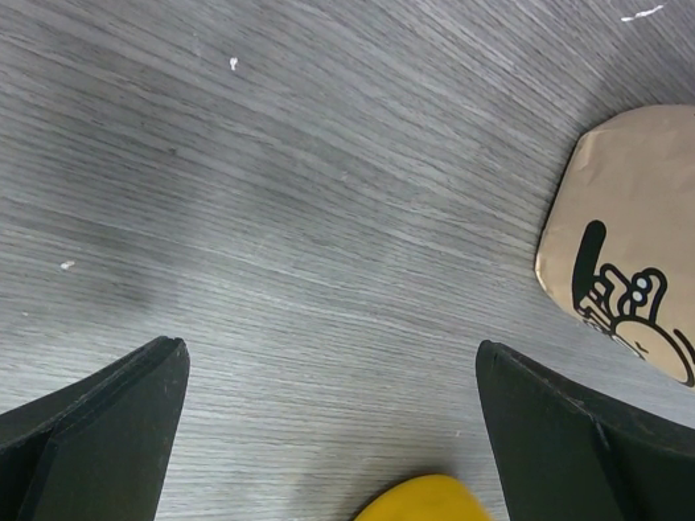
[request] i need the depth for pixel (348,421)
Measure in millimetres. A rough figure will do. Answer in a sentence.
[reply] The depth is 223mm.
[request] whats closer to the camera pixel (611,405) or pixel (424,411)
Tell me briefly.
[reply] Pixel (611,405), it seems.
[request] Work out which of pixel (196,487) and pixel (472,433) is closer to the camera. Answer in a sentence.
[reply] Pixel (196,487) is closest.
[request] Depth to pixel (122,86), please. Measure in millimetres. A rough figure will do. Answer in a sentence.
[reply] It's roughly 132mm from the lens.
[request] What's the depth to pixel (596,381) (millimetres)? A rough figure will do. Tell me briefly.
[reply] 308mm or so.
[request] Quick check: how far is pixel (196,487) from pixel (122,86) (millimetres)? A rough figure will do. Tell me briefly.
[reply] 150mm
